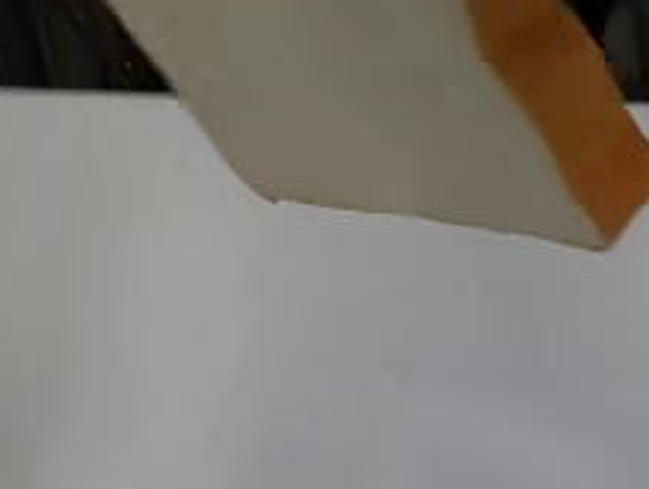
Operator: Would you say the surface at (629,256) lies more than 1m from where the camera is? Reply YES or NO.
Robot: NO.
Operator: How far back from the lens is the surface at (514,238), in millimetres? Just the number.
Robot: 504
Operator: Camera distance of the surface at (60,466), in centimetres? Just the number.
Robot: 41.2
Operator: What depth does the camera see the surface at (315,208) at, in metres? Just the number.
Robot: 0.529
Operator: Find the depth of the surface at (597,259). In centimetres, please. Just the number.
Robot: 49.1
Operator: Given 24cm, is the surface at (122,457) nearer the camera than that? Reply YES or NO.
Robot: NO.
